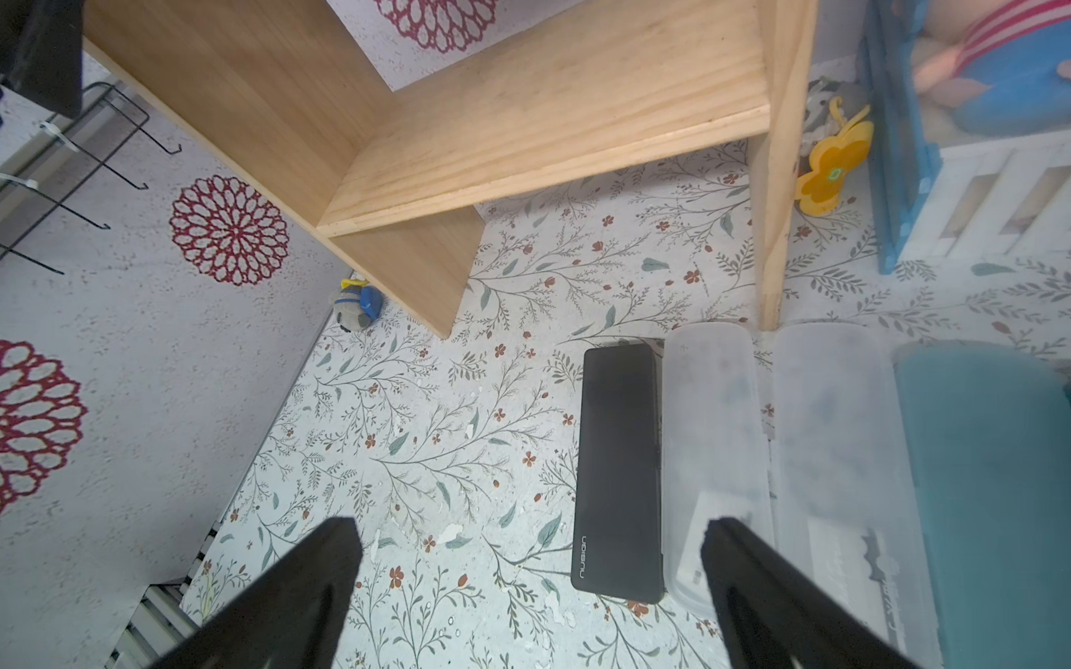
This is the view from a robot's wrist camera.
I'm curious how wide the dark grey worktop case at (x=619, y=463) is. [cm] 7.1
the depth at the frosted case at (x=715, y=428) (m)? 0.316
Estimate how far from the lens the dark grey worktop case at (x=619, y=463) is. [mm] 324
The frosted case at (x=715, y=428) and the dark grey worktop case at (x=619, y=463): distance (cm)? 8.6
